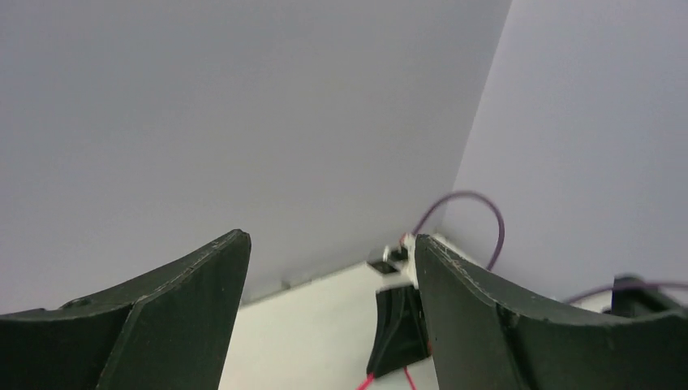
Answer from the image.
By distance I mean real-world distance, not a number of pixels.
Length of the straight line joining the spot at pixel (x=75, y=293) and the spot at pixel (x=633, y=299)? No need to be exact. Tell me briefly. It comes to 0.83 m.
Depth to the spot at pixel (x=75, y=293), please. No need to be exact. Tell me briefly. The spot at pixel (x=75, y=293) sits about 0.60 m away.
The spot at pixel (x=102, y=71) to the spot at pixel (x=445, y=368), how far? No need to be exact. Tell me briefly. About 0.54 m, straight-line.
